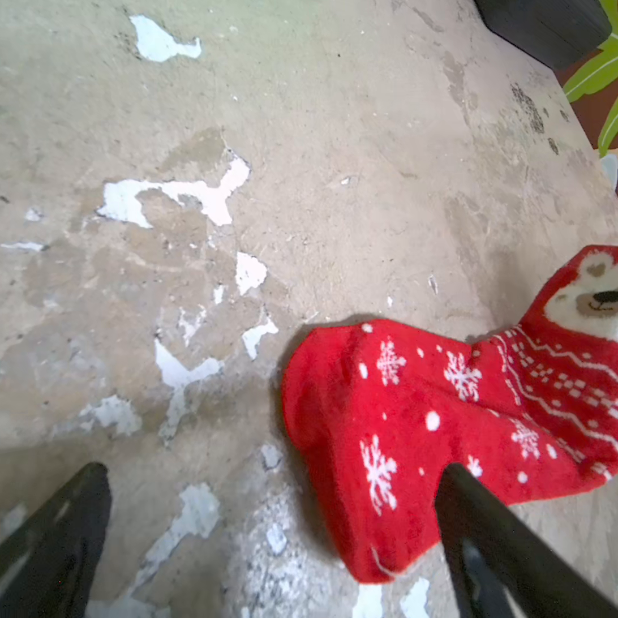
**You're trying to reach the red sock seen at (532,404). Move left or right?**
Right, judging by the image.

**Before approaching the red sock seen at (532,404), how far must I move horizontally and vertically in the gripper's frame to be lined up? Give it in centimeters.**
Go 12.8 cm to the right and 5.4 cm down.

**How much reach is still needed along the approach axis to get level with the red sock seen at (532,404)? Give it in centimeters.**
8.0 cm ahead.

